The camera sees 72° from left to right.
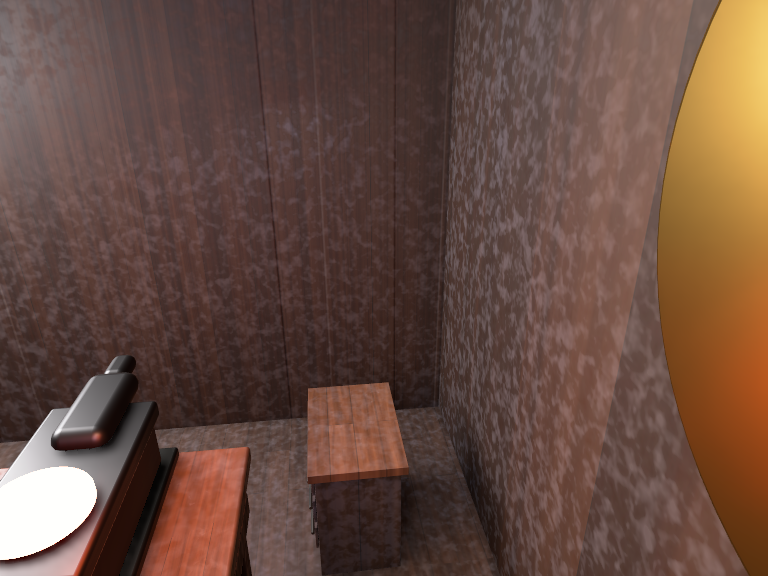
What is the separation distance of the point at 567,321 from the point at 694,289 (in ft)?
2.552

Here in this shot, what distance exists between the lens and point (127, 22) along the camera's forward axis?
2.361 metres

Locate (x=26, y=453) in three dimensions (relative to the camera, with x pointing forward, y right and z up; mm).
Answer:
(1458, -984, -456)

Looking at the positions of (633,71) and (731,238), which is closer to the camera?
(731,238)

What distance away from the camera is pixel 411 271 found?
9.916 feet

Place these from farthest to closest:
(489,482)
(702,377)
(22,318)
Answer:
(22,318) > (489,482) > (702,377)

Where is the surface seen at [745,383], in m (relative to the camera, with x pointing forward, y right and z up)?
(0.684, 0.467, -0.123)

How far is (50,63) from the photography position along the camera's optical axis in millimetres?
2386

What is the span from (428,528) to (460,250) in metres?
1.364

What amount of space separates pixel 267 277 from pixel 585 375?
1.925 meters

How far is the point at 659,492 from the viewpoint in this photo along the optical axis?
1.146 meters

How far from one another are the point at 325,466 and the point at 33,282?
6.190ft

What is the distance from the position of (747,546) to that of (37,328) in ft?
10.551

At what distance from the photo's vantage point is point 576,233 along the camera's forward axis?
145.2cm

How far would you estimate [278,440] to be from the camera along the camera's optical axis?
10.290 ft

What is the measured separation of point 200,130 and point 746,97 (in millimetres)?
2405

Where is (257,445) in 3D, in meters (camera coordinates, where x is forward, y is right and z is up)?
(3.097, -0.740, -0.921)

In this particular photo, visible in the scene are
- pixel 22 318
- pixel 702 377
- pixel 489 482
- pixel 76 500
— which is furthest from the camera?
pixel 22 318

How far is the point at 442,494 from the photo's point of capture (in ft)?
9.007

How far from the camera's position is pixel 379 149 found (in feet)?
8.939

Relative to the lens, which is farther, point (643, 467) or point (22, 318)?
point (22, 318)

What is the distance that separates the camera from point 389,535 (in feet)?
7.464

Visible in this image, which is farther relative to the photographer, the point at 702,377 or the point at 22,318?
the point at 22,318
